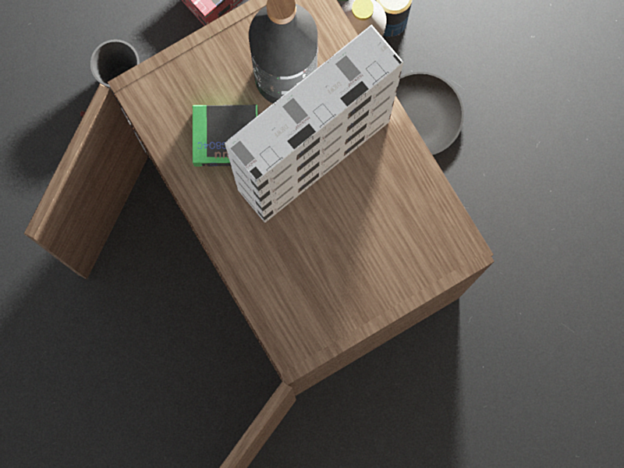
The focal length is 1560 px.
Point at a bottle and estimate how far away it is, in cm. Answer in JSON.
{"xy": [282, 47], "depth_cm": 167.0}
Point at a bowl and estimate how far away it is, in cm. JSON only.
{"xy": [431, 108], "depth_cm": 233.8}
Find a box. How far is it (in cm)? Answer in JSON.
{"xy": [315, 124], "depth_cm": 158.6}
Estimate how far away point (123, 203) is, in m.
2.31
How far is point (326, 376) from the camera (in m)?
2.25
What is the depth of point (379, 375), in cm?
228.7
